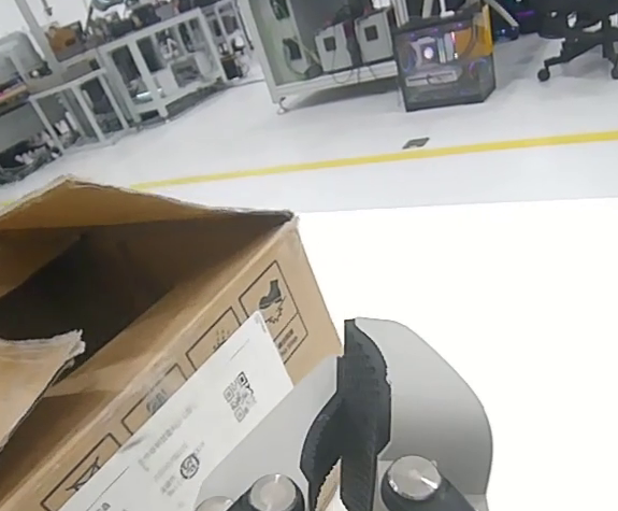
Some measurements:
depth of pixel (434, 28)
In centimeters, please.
The depth is 283.9 cm.
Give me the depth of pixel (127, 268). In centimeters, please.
Roughly 37.9 cm.
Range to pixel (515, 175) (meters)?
Its depth is about 1.986 m.
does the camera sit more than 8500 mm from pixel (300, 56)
no
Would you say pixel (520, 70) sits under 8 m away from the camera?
yes
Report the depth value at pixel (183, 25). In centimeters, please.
Around 531.2 cm.
